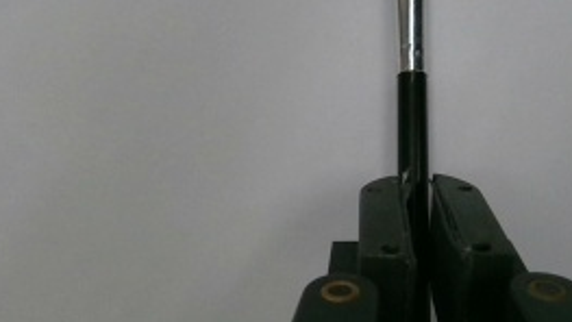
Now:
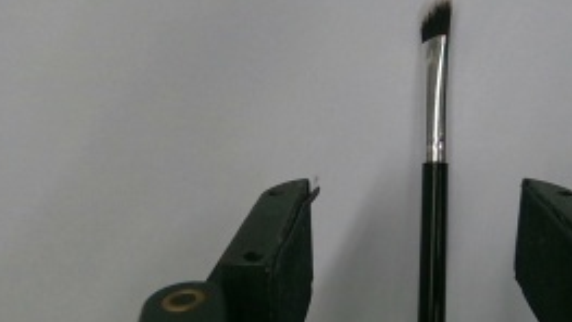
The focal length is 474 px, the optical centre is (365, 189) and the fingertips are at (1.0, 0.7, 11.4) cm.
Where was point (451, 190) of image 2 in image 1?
[431, 107]
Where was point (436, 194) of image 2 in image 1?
[414, 108]
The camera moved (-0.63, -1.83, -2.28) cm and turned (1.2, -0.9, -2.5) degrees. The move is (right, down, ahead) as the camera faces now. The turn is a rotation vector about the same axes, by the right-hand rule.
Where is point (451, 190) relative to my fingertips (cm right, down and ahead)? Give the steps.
Same point in image 1: (431, 107)
Lens distortion: small
With the camera's turn undone = (431, 107) rotated by (-1.2, 0.9, 2.5) degrees = (442, 120)
Disparity in y = 120 - 190 = -70 px
Pixels from centre = 120 - 189 = -69 px
Depth = (focal length * move down - pixels from centre * move ahead) / disparity = (474 * (-1.83) - (-69) * (-2.28)) / (-70) = (-867.42 - 157.32) / (-70) = -1024.74 / (-70) = 14.6 cm
Right of the camera = (x - centre x) * depth / focal length = (451 - 365) * 14.6 / 474 = 2.6 cm
Down from the camera = (y - centre y) * depth / focal length = (190 - 189) * 14.6 / 474 = 0.0 cm
From the fingertips = (right, down, depth) - fingertips = (2.6, 0.0, 14.6) - (1.0, 0.7, 11.4) = (1.6, -0.7, 3.2) cm
Between the fingers? no
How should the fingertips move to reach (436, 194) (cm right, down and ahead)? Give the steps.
Same point in image 1: (414, 108)
Lens distortion: small
With the camera's turn undone = (414, 108) rotated by (-1.2, 0.9, 2.5) degrees = (425, 120)
Disparity in y = 120 - 194 = -74 px
Pixels from centre = 120 - 189 = -69 px
Depth = (focal length * move down - pixels from centre * move ahead) / disparity = (474 * (-1.83) - (-69) * (-2.28)) / (-74) = (-867.42 - 157.32) / (-74) = -1024.74 / (-74) = 13.8 cm
Right of the camera = (x - centre x) * depth / focal length = (436 - 365) * 13.8 / 474 = 2.1 cm
Down from the camera = (y - centre y) * depth / focal length = (194 - 189) * 13.8 / 474 = 0.1 cm
From the fingertips = (right, down, depth) - fingertips = (2.1, 0.1, 13.8) - (1.0, 0.7, 11.4) = (1.1, -0.6, 2.4) cm
Between the fingers? no
